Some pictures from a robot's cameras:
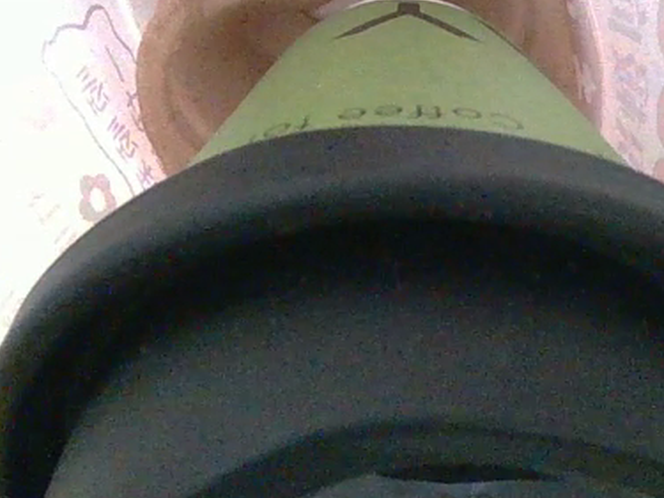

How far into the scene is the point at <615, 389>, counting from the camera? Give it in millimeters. 50
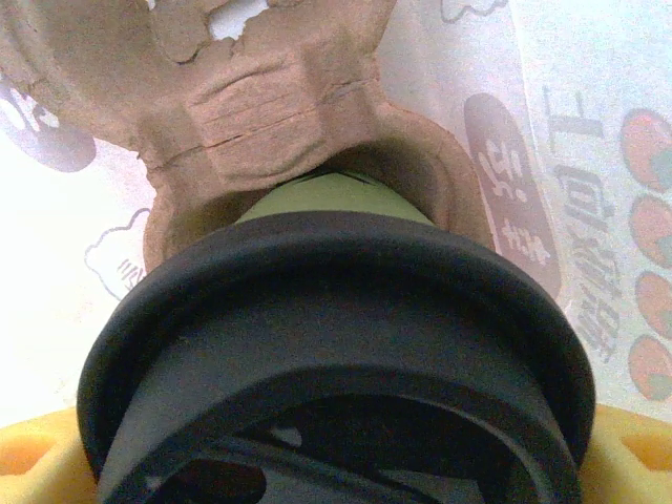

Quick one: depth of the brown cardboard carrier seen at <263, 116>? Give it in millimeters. 116
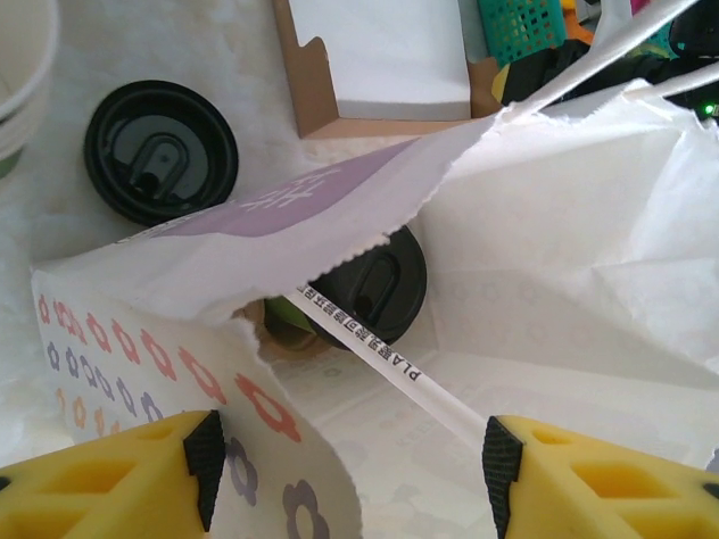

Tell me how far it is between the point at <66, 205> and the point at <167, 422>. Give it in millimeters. 248
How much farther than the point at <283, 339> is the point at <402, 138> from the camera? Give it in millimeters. 105
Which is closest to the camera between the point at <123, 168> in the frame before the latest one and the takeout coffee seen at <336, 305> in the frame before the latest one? takeout coffee seen at <336, 305> in the frame before the latest one
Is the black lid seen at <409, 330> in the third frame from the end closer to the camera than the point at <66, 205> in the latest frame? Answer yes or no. Yes
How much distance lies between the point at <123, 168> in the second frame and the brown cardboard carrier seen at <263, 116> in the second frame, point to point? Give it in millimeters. 73
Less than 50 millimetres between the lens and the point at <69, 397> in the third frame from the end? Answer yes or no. No
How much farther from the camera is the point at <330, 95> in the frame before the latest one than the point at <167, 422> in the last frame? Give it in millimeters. 28
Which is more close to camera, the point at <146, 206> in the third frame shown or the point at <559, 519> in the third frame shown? point at <559, 519> in the third frame shown
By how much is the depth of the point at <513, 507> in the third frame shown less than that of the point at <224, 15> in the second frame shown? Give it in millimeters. 52
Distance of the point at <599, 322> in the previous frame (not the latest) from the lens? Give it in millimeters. 184
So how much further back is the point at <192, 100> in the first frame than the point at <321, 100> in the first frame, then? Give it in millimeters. 100
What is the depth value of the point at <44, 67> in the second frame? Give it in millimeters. 111
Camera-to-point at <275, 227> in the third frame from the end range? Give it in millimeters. 55
